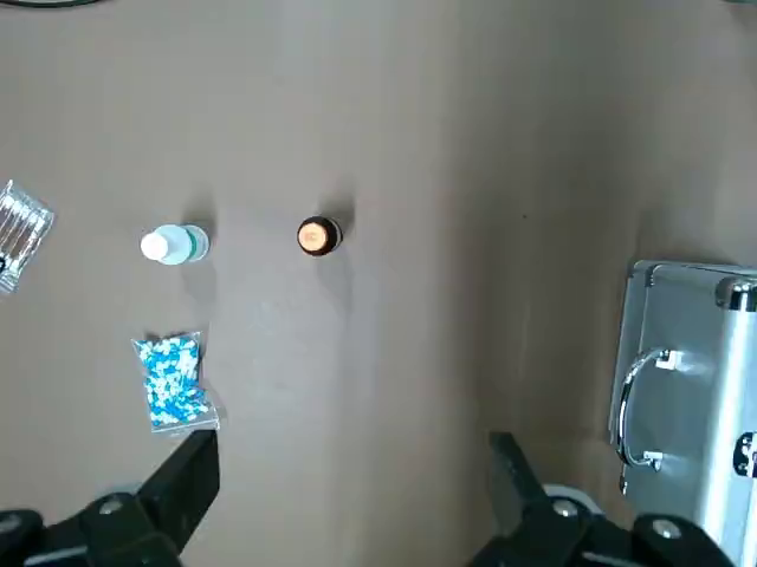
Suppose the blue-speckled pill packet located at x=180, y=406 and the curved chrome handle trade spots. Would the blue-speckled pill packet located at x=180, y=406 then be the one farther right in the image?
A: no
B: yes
B
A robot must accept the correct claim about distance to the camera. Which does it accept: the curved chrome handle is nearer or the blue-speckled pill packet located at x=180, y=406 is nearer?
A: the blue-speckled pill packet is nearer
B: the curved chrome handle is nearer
B
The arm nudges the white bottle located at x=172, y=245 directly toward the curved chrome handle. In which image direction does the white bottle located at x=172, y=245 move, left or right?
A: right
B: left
A
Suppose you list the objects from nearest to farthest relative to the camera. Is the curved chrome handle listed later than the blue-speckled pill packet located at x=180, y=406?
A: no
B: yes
A
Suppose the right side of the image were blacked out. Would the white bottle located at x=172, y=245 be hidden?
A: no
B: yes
A
